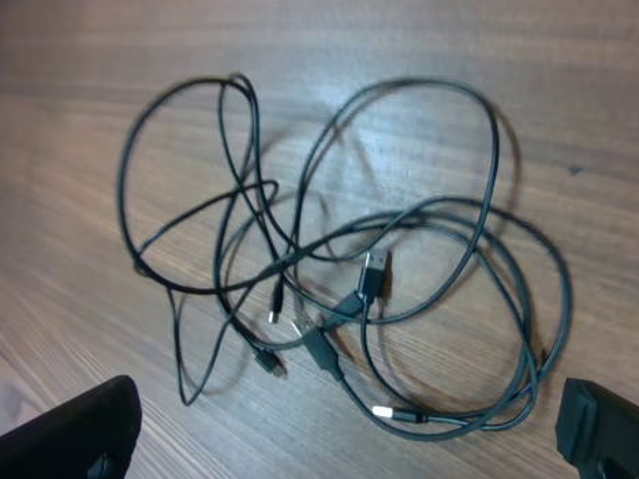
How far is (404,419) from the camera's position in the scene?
0.26m

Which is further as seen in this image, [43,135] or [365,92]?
[43,135]

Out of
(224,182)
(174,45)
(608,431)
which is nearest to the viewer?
(608,431)

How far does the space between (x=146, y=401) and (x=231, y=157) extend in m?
0.23

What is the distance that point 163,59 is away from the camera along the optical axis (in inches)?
16.16

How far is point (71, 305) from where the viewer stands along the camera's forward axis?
1.604 ft

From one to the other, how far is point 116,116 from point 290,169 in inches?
9.14

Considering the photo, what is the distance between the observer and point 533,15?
0.23 m

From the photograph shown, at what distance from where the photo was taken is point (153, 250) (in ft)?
1.34

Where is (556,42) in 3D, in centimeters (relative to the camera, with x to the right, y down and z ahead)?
(12.3, -10.3, 21.9)

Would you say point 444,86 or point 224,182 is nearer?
point 444,86

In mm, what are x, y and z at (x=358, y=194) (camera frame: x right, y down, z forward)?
(26, -29, 287)

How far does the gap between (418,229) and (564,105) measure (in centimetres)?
10.2

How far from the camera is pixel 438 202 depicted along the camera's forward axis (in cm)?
25.4

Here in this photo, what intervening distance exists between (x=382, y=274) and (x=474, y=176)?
0.08 metres

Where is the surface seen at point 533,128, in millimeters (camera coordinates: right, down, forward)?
(113, -59, 225)

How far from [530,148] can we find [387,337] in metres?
0.14

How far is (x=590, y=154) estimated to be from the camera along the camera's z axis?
0.21 meters

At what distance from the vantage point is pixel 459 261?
0.809 feet

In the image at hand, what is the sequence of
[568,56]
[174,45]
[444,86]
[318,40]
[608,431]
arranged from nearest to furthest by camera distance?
[608,431], [568,56], [444,86], [318,40], [174,45]

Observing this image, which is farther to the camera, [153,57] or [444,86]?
[153,57]

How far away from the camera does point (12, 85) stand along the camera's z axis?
587 millimetres

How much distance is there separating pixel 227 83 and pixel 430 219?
20.6 centimetres
